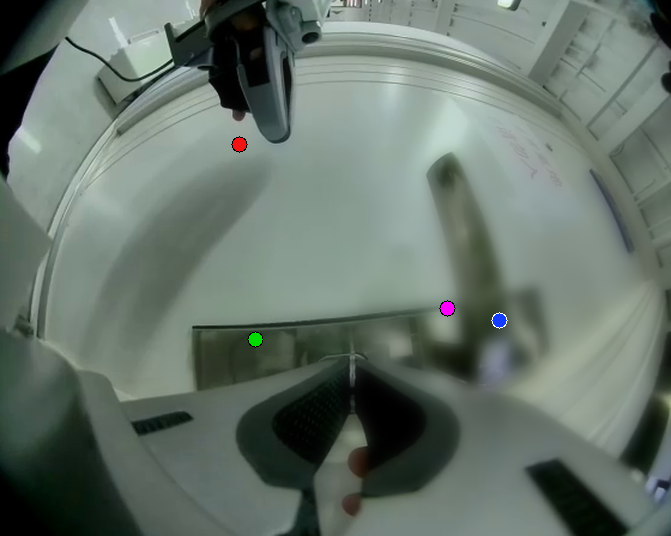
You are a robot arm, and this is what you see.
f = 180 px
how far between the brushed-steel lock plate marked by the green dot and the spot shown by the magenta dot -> Roughly 157 millimeters.
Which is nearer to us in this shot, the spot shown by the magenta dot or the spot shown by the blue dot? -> The spot shown by the blue dot.
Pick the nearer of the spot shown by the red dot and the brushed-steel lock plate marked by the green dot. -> The brushed-steel lock plate marked by the green dot.
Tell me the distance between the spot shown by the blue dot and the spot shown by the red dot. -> Roughly 327 millimeters.
